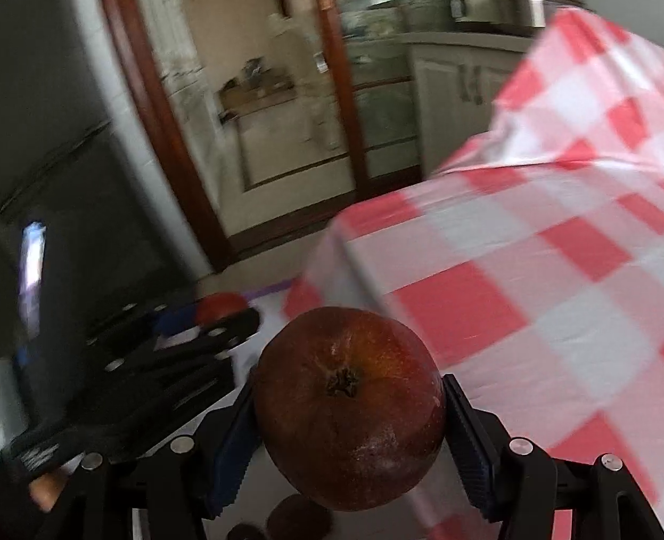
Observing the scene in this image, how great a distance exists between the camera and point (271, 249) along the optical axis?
4.980 feet

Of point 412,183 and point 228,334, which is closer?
point 228,334

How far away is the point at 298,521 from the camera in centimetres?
24.0

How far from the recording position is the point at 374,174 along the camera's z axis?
5.185 ft

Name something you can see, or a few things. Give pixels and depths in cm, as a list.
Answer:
- checked tablecloth (590, 285): 15.0 cm
- large dark-red apple (349, 407): 8.3 cm

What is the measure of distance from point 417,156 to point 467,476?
1672mm

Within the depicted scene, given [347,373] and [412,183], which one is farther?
[412,183]

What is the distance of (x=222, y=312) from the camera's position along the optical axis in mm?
213

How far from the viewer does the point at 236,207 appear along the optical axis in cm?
195.5

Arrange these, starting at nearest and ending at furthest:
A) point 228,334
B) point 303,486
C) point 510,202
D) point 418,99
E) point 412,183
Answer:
1. point 303,486
2. point 228,334
3. point 510,202
4. point 418,99
5. point 412,183

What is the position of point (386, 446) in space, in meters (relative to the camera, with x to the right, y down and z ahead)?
(0.014, 0.047, 0.079)

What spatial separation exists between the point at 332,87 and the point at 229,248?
0.888 metres

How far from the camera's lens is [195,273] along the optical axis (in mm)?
1481

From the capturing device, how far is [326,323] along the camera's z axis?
10.3cm

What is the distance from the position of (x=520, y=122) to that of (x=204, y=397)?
1.042 feet

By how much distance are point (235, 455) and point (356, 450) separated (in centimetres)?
3.5

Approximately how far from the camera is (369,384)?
0.088 metres

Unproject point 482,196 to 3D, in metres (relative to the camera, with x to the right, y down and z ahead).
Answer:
(0.117, -0.060, 0.236)
